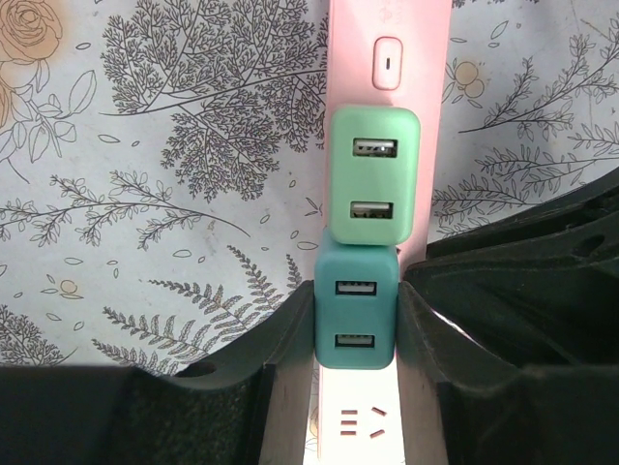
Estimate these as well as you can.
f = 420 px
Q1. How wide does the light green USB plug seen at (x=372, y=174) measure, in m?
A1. My estimate is 0.025 meters.

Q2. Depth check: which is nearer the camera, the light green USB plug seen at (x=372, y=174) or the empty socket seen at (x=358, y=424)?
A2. It's the light green USB plug.

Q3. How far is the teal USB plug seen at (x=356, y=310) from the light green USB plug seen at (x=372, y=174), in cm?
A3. Close to 4.2 centimeters.

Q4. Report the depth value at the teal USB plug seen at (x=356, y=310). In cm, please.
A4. 12.9 centimeters from the camera.

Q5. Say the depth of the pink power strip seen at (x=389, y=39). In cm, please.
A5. Around 14.6 centimeters.

